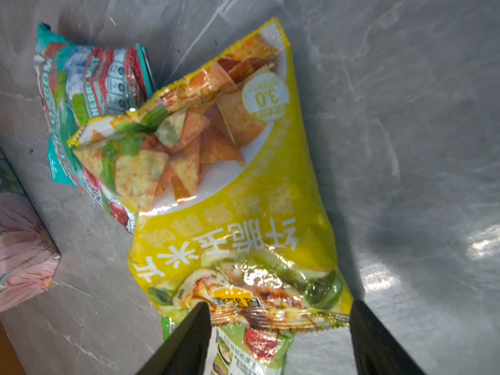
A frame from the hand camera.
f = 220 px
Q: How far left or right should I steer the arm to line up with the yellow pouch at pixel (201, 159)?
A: Left: 0.033m.
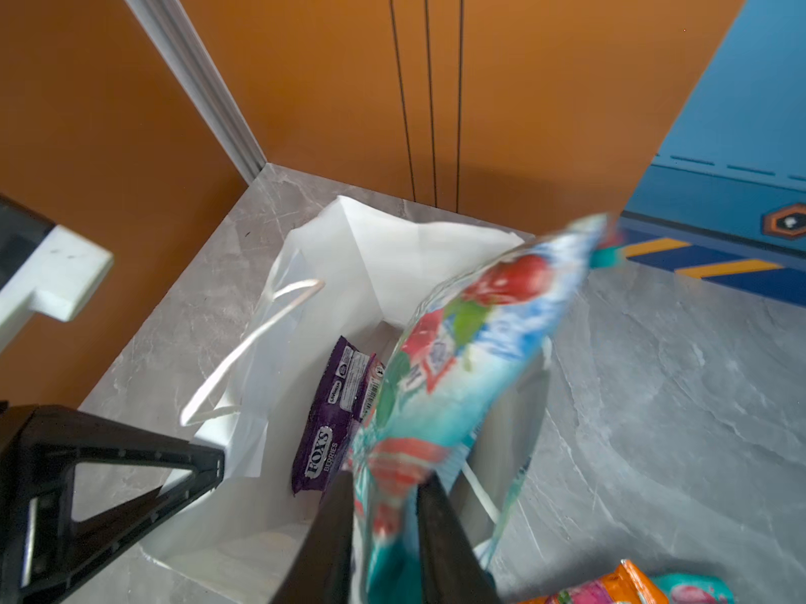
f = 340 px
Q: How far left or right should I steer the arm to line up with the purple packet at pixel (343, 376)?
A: Left: 0.042m.
